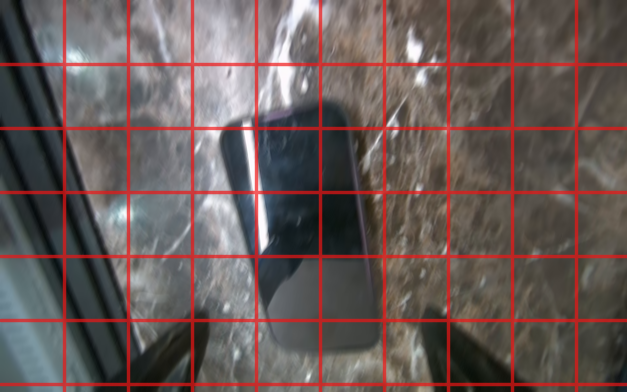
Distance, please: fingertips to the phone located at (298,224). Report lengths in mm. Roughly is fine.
~55 millimeters.
